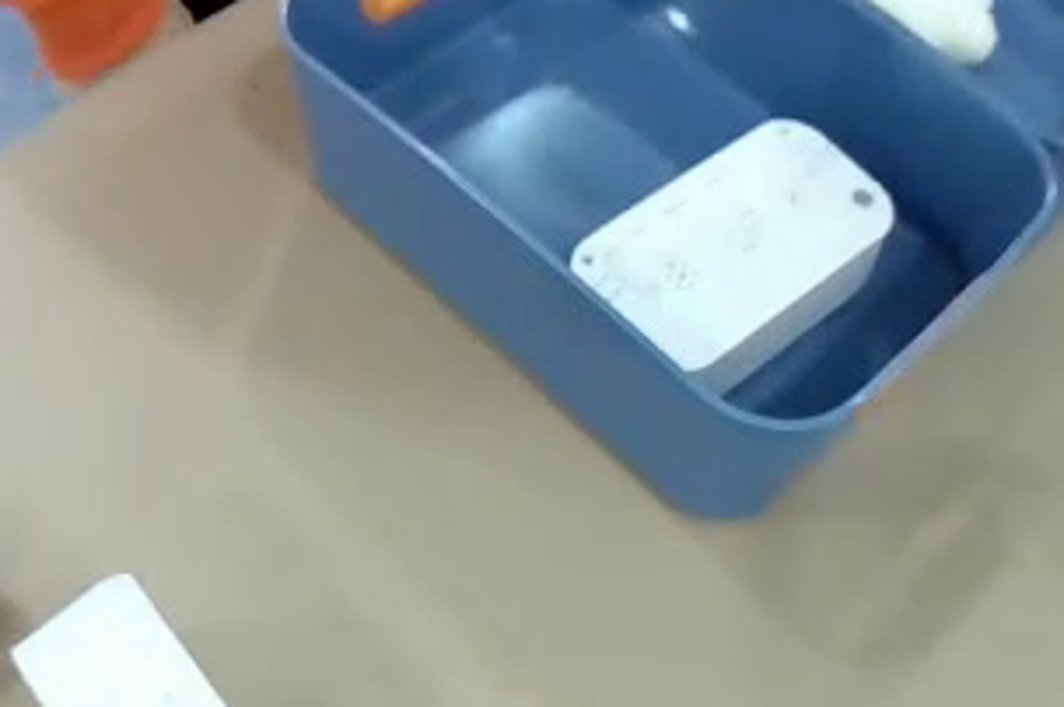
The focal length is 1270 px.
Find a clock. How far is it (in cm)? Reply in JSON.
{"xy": [736, 250], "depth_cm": 47.5}
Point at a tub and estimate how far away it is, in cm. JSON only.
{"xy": [544, 358], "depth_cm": 48.4}
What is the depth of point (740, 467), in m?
0.434
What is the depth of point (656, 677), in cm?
46.7
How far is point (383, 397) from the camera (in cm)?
50.7
